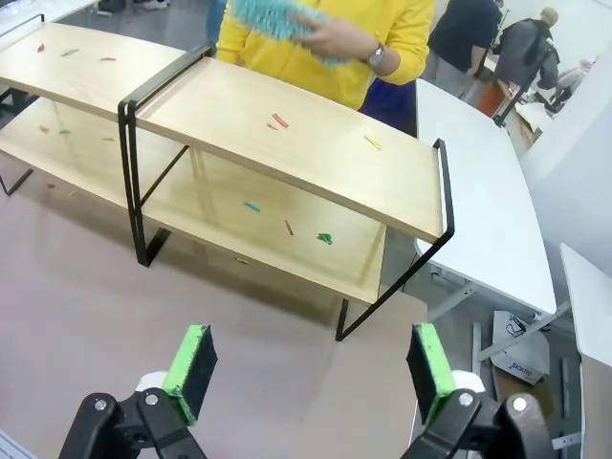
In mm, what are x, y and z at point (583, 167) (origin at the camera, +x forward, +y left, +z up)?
(1202, -1277, 314)

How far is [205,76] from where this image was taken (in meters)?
0.45

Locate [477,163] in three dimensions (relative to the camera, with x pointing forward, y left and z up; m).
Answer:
(1.242, -0.683, 0.291)

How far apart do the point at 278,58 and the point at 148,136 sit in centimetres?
39.6

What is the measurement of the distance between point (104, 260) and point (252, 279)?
299 mm

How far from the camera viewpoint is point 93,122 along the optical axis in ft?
1.88

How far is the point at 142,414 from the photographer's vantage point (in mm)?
80

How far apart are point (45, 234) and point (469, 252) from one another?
106.1 cm

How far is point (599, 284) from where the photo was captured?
1.19 m

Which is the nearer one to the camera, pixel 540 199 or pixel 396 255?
pixel 540 199

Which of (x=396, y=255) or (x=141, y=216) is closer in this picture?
(x=141, y=216)

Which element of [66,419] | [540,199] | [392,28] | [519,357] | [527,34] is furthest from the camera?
[527,34]

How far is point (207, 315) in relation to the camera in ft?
1.97

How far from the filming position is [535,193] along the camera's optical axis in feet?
4.50

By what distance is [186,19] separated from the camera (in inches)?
126.65

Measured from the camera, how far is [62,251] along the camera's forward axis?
0.57m

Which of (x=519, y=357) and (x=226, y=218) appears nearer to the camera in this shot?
(x=226, y=218)

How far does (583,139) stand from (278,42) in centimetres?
133.2

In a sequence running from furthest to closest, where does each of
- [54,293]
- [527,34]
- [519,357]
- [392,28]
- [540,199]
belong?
[527,34] → [519,357] → [540,199] → [392,28] → [54,293]

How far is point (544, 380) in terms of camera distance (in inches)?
63.62

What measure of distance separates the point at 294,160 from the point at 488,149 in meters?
1.29

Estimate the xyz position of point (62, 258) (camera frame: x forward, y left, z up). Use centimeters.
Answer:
(56.1, 47.9, -4.5)

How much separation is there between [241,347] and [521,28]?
121.58 inches
